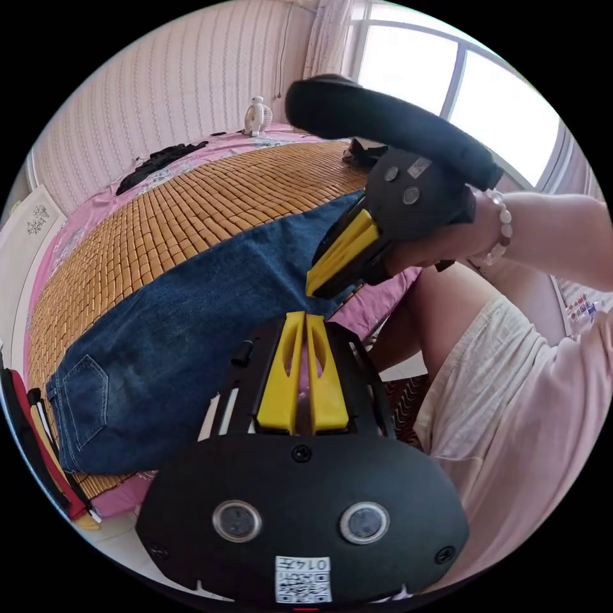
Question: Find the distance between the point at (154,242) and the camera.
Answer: Looking through the camera, the point at (154,242) is about 31.9 cm away.

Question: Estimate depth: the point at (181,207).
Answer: In camera coordinates, the point at (181,207) has a depth of 39.3 cm.

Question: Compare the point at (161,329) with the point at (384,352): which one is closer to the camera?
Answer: The point at (161,329) and the point at (384,352) differ in depth, and the closer of them is the point at (161,329).

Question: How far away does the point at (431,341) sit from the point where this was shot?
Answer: The point at (431,341) lies at roughly 29.1 cm from the camera.

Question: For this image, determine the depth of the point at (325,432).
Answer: In camera coordinates, the point at (325,432) has a depth of 6.0 cm.

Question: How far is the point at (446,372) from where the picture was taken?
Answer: The distance between the lens and the point at (446,372) is 21.4 cm.

